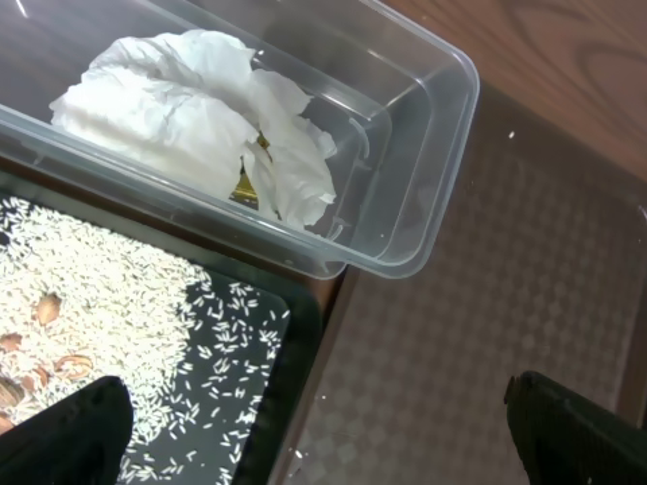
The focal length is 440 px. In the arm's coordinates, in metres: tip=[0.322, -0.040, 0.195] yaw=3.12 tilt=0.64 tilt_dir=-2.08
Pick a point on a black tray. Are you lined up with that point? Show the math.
Black tray: pixel (283, 295)
Spot straight below the gripper: (212, 324)
Gap right in the picture ≈ 0.047 m
Gap up in the picture ≈ 0.019 m
Picture right, in the arm's axes = (cos(yaw), sin(yaw)) = (cos(3.12), sin(3.12)) = (-1.000, 0.022)
Picture up, in the arm's axes = (-sin(yaw), cos(yaw)) = (-0.022, -1.000)
Move = gap right × picture right + gap up × picture up = 0.047 × (-1.000, 0.022) + 0.019 × (-0.022, -1.000) = (-0.047, -0.018) m
Goal = tip + move = (0.322, -0.040) + (-0.047, -0.018) = (0.275, -0.058) m
Length of the move = √((-0.047)² + (-0.018)²) = 0.050 m
Lined up (within 0.02 m)? 0.050 ≥ 0.02, so no
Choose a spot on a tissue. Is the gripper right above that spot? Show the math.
Tissue: pixel (173, 103)
Spot straight below the gripper: (212, 324)
Gap right in the picture ≈ -0.031 m
Gap up in the picture ≈ 0.116 m
Picture right, in the arm's axes = (cos(yaw), sin(yaw)) = (cos(3.12), sin(3.12)) = (-1.000, 0.022)
Picture up, in the arm's axes = (-sin(yaw), cos(yaw)) = (-0.022, -1.000)
Move = gap right × picture right + gap up × picture up = -0.031 × (-1.000, 0.022) + 0.116 × (-0.022, -1.000) = (0.028, -0.117) m
Goal = tip + move = (0.322, -0.040) + (0.028, -0.117) = (0.350, -0.157) m
Length of the move = √(0.028² + (-0.117)²) = 0.120 m
Lined up (within 0.02 m)? 0.120 ≥ 0.02, so no
